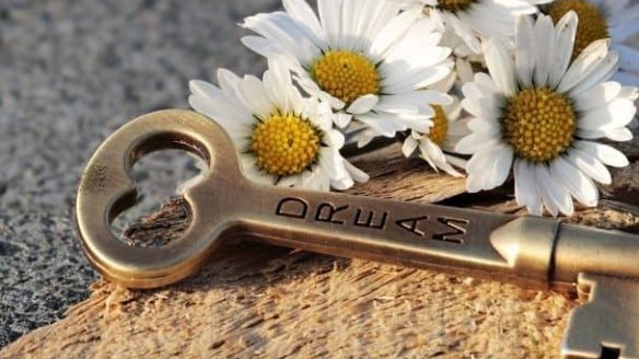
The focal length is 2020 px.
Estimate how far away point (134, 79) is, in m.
0.325
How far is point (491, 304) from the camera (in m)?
0.240
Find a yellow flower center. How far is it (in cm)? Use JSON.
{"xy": [538, 124], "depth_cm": 24.6}
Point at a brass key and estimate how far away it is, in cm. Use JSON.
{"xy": [404, 242], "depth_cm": 23.8}
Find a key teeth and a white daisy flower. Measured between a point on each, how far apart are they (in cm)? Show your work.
Key teeth: at (614, 328), depth ≈ 22.9 cm
White daisy flower: at (356, 56), depth ≈ 25.0 cm
Offset across the image ≈ 4.4 cm
Depth offset = 25.0 - 22.9 = 2.1 cm
Total distance = √(offset across the image² + depth offset²) = √(4.4² + 2.1²) = 4.9 cm
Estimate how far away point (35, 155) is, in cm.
30.0
